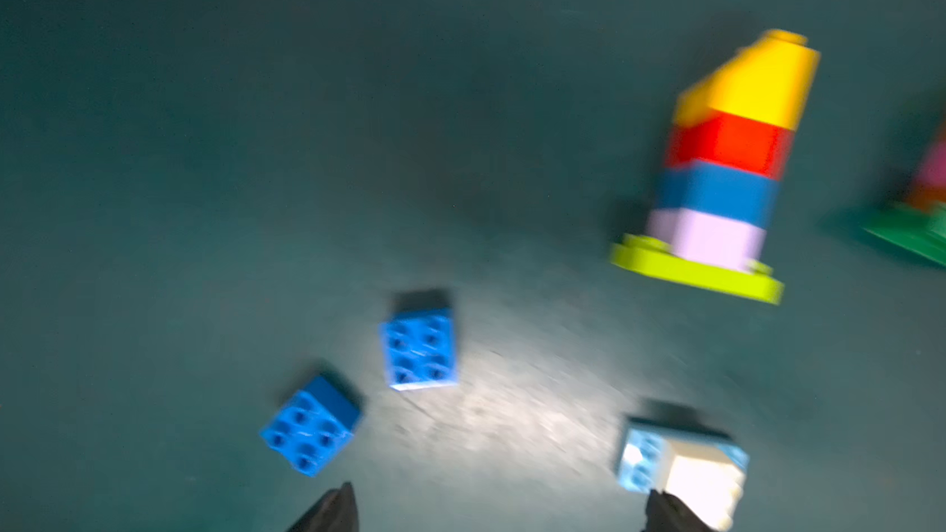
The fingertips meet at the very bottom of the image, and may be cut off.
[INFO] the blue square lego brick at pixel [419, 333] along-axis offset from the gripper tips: 9.1 centimeters
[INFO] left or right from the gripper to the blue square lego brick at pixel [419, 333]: left
